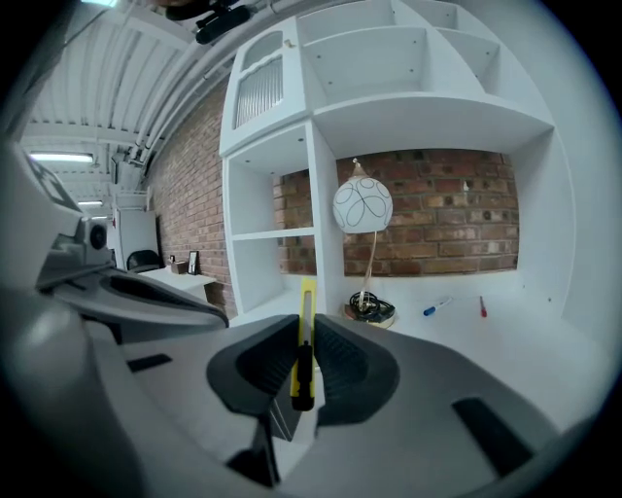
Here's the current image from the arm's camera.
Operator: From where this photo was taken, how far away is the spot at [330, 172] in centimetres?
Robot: 38.7 centimeters
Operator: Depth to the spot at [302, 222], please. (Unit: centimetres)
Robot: 63.8 centimeters
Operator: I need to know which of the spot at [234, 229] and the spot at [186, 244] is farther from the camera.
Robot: the spot at [186, 244]
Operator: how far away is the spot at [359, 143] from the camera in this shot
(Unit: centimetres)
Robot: 37.9 centimeters
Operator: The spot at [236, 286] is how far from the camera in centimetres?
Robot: 41.0 centimeters
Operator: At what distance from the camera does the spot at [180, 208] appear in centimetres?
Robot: 116.2 centimeters
